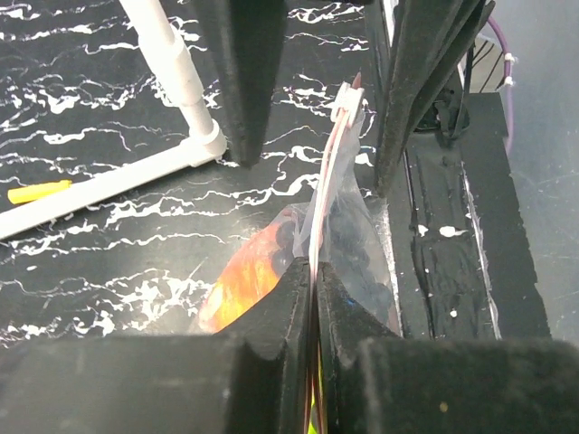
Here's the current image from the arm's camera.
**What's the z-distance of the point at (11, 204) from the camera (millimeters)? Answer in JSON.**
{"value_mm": 495}

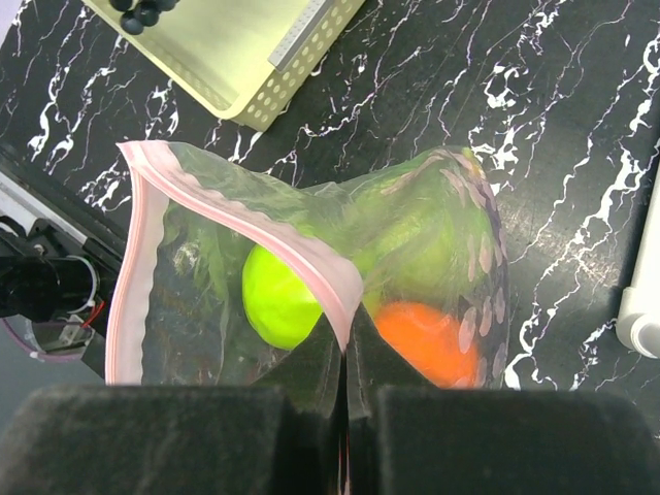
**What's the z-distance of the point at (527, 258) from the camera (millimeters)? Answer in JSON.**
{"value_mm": 395}

